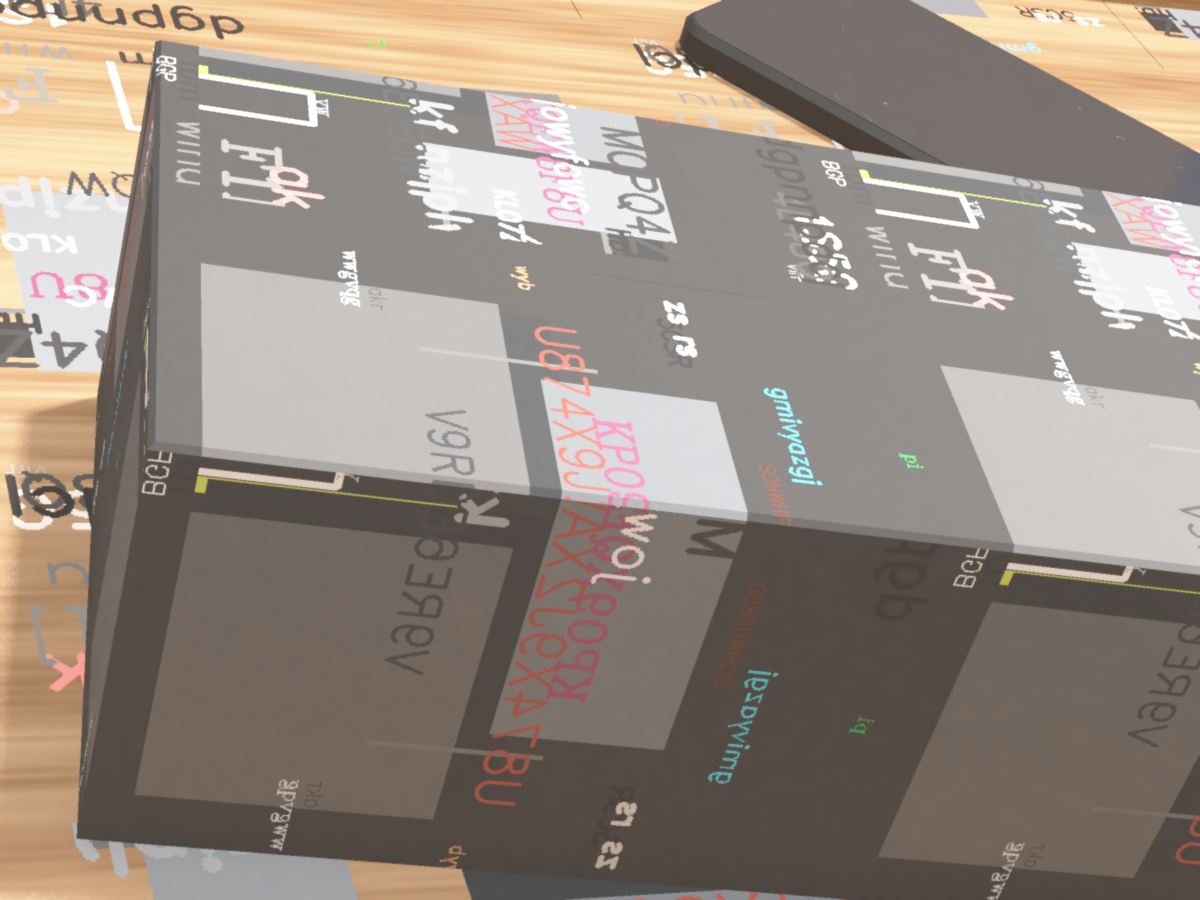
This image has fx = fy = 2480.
**What's the depth to the point at column 1121, row 164?**
It's 0.561 meters away.

**Does the point at column 921, row 147 fall at a range of less than 1 meter from the camera?**
Yep

**Tell me which of the point at column 1141, row 514 and the point at column 106, row 346 sits nearer to the lens.**
The point at column 1141, row 514, by the look of it.

**please estimate depth for the point at column 493, row 492**
I'd estimate 0.304 meters.

